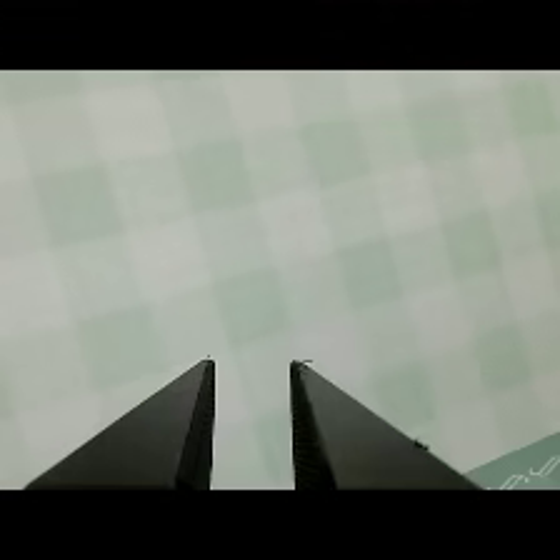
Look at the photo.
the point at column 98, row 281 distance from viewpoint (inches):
12.5
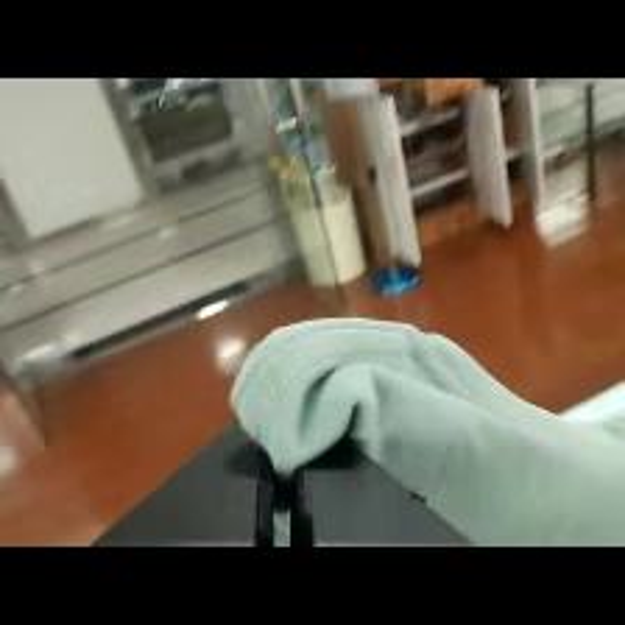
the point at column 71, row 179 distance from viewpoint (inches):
101.0
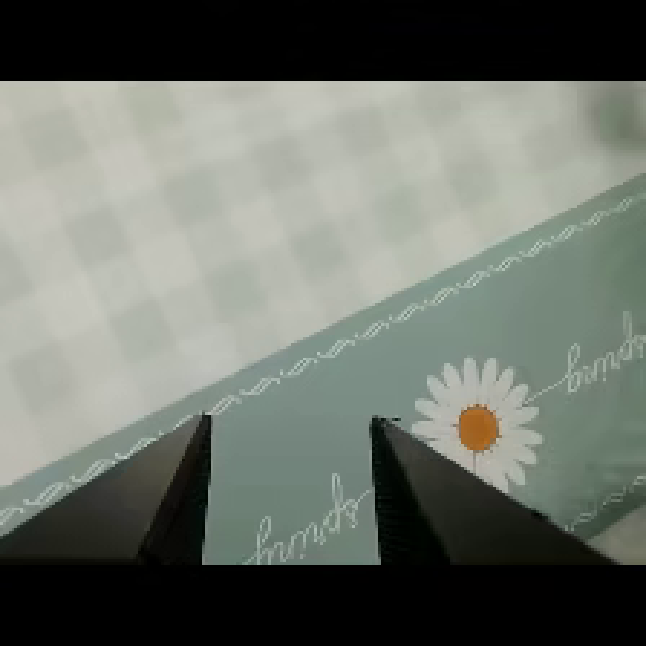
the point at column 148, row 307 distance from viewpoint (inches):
20.7
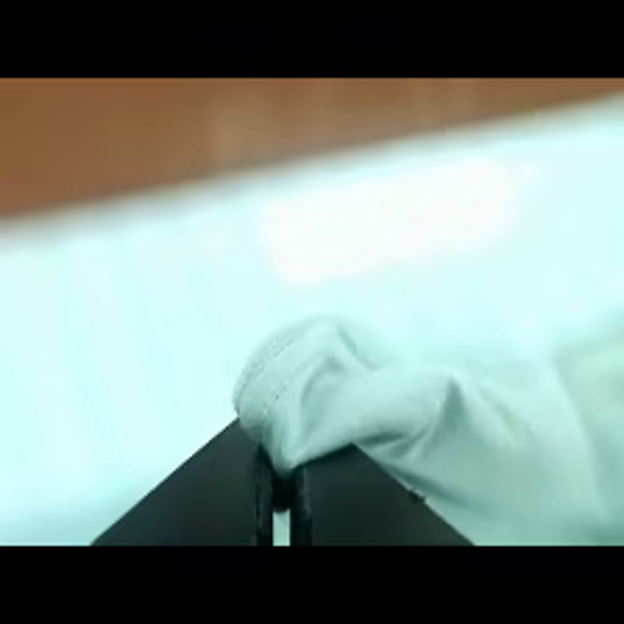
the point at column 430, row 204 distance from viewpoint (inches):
33.6
